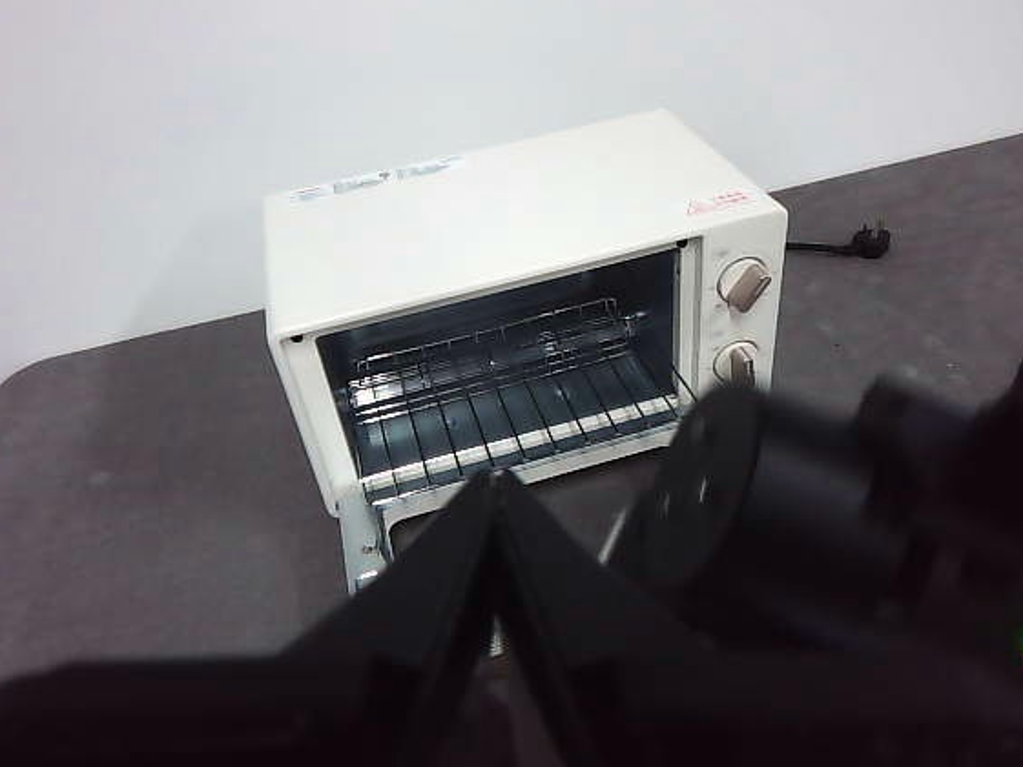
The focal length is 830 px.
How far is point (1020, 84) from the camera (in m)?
1.007
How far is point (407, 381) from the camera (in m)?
0.731
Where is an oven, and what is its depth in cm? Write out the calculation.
Position in the image: (496, 203)
Edges: (289, 401), (786, 237)
Apparent size = sqrt((786 - 289)^2 + (401 - 237)^2) = 523 px
True size ≈ 36.0 cm
Distance = focal length * true size / apparent size = 830 * 36.0 / 523 = 57.1 cm
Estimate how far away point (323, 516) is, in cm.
67.0
